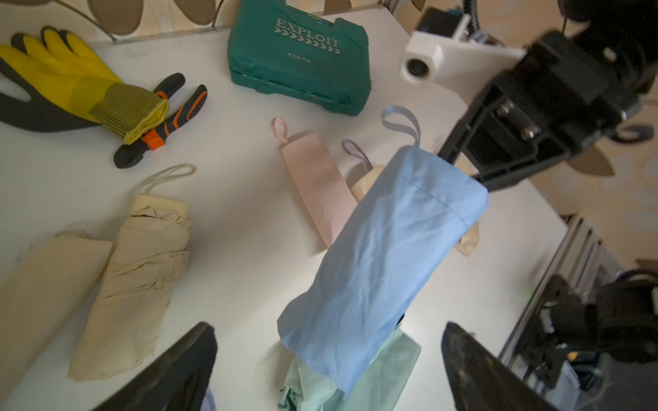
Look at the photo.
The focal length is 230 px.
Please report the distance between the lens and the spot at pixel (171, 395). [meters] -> approximately 0.071 m
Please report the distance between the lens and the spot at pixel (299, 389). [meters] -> approximately 0.224 m
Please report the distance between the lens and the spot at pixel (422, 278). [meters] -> approximately 0.150 m
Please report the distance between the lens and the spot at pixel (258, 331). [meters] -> approximately 0.273 m
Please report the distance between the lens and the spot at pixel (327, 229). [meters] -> approximately 0.304 m
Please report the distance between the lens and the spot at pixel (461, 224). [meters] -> approximately 0.150 m
